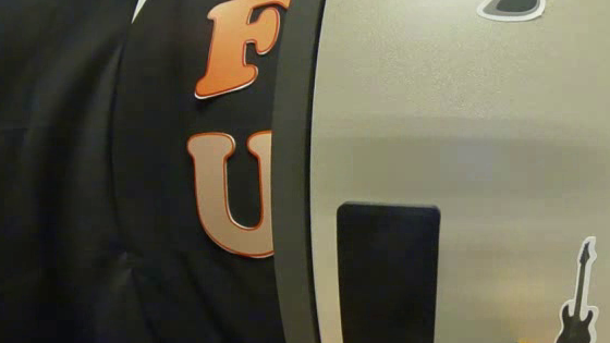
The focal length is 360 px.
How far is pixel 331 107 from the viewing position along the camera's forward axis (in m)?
0.137

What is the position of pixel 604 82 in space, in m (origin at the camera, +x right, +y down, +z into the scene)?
(0.112, -0.046, 0.101)

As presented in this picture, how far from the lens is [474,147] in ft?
0.392

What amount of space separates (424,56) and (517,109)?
0.043 metres

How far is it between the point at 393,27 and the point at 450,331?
14.5 centimetres

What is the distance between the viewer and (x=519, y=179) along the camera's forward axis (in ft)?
0.374

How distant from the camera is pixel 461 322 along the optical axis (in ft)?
0.400

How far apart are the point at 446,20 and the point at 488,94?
4.0cm

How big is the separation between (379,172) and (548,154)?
0.065 m

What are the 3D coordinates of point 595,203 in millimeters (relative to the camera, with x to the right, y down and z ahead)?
(109, 12, 103)

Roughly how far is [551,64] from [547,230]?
76mm

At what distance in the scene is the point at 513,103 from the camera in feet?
0.375

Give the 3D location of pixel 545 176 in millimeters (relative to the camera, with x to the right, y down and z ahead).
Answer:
(88, 1, 110)

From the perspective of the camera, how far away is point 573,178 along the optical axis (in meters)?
0.106

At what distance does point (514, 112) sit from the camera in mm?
114

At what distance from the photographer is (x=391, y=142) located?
130mm

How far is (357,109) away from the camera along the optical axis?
0.134m
